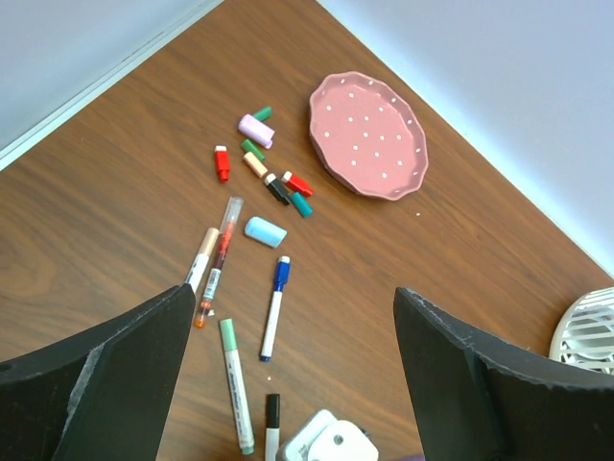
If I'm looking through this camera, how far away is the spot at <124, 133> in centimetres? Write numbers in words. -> thirty-eight centimetres
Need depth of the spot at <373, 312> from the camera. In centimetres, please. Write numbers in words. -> forty-five centimetres
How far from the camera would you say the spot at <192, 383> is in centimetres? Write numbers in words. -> thirty-four centimetres
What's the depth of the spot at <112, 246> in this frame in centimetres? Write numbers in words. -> thirty-four centimetres
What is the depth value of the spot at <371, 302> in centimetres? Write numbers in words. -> forty-six centimetres
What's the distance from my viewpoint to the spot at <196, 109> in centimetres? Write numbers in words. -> forty-three centimetres
